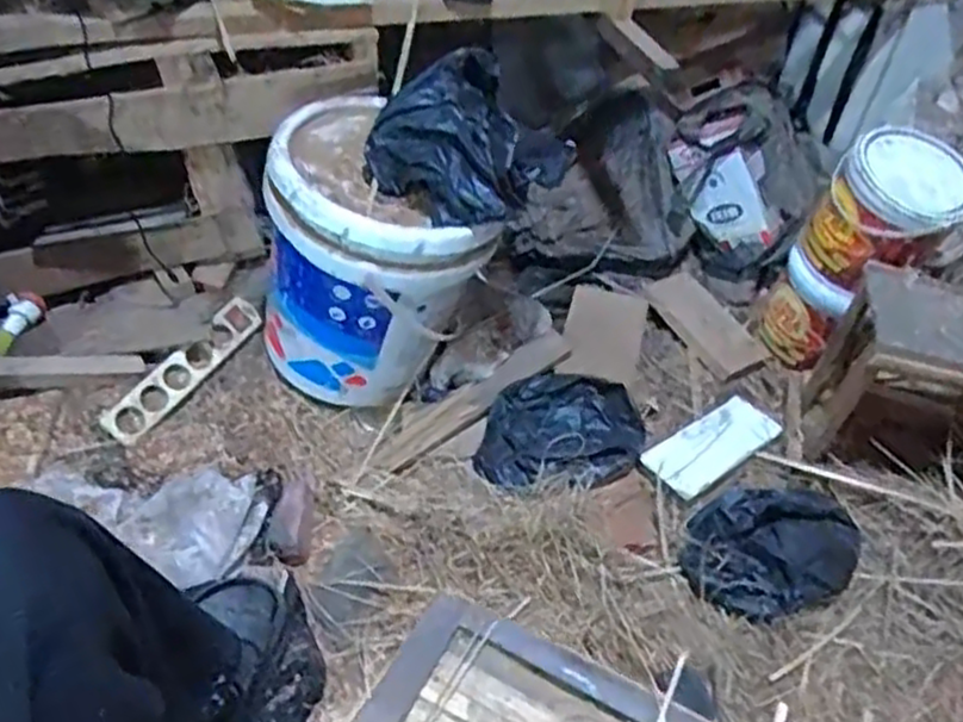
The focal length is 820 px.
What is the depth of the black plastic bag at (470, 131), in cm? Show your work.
Opposite edges: (365, 181), (498, 64)
Physical span ~ 21.3 cm
Span in the image = sqrt((498 - 365)**2 + (181 - 64)**2) = 177 px
Distance from the camera = focal length * physical span / span in the image = 820 * 21.3 / 177 = 98.7 cm
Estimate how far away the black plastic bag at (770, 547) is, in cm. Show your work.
Opposite edges: (678, 553), (860, 553)
Physical span ~ 23.3 cm
Span in the image = 860 - 678 = 182 px
Distance from the camera = focal length * physical span / span in the image = 820 * 23.3 / 182 = 105.0 cm
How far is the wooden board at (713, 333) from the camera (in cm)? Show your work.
Opposite edges: (658, 279), (750, 372)
Physical span ~ 22.1 cm
Span in the image = sqrt((750 - 658)**2 + (372 - 279)**2) = 131 px
Distance from the camera = focal length * physical span / span in the image = 820 * 22.1 / 131 = 138.3 cm
